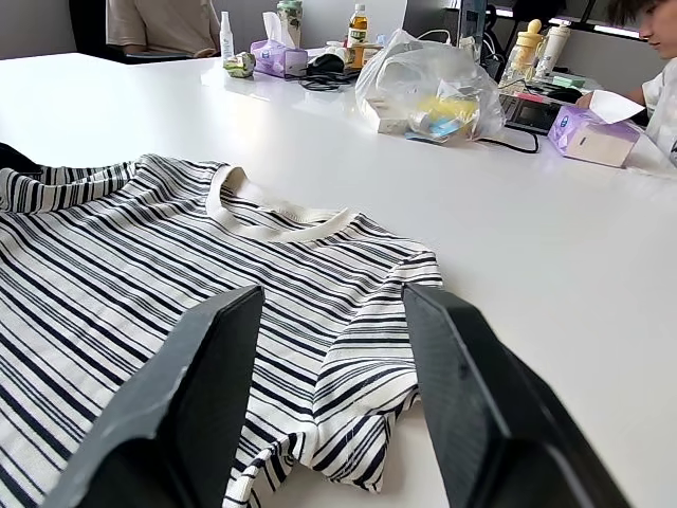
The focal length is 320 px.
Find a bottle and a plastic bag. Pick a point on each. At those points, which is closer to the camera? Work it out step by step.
Bottle: at (360, 19), depth ≈ 102.4 cm
Plastic bag: at (430, 91), depth ≈ 58.3 cm
Depths: 58.3 < 102.4
Answer: plastic bag
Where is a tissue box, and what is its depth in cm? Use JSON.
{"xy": [599, 137], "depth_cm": 55.9}
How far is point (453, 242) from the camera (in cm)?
32.5
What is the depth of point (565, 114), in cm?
61.5
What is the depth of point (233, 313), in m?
0.080
